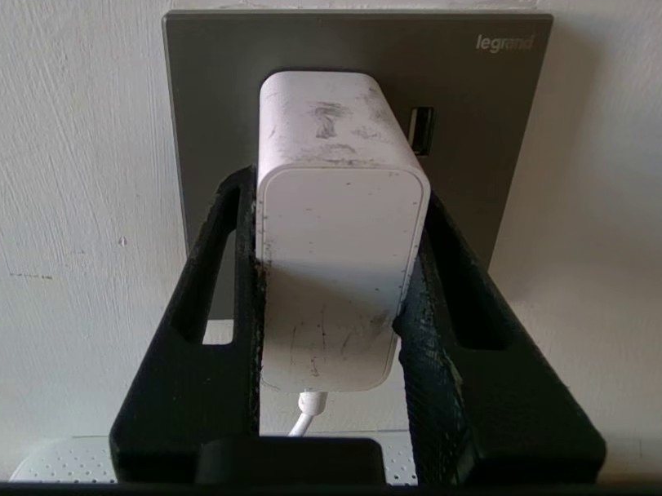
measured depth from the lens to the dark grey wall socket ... 124 mm.
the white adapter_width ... 29 mm.
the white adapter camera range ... 95 mm.
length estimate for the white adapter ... 71 mm.
